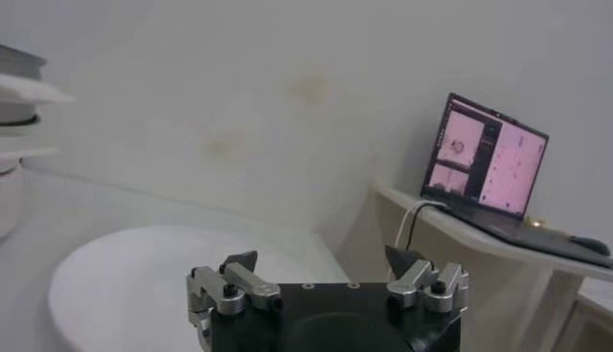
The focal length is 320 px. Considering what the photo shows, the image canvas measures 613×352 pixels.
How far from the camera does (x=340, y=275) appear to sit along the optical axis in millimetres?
581

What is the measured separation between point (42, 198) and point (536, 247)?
0.834 meters

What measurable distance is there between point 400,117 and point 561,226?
0.669 metres

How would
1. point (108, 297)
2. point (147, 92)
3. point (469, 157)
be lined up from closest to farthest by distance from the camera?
point (108, 297) < point (147, 92) < point (469, 157)

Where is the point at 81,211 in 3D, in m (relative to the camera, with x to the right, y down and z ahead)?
(-0.370, 0.049, 0.510)

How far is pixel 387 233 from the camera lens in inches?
33.23

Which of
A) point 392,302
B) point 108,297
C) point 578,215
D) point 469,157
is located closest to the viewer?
point 392,302

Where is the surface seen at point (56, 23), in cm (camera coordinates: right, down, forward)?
(-47.9, -30.1, 59.2)

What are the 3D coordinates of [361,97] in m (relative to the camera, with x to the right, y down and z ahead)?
(0.126, -0.203, 0.754)

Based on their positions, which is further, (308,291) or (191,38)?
(191,38)

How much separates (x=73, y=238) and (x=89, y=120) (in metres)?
0.306

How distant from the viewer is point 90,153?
0.638 metres

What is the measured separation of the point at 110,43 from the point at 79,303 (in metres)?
0.540

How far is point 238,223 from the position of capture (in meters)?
0.682

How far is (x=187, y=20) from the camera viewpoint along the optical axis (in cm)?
64.3

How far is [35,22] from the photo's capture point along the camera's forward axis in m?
0.584

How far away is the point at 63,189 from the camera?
570mm

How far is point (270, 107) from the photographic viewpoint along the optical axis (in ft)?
2.320

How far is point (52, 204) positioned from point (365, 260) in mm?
682

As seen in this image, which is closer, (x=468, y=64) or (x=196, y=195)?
(x=196, y=195)

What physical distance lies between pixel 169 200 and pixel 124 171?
0.350 ft

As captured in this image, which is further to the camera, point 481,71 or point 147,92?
point 481,71

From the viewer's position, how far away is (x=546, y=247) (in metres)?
0.544
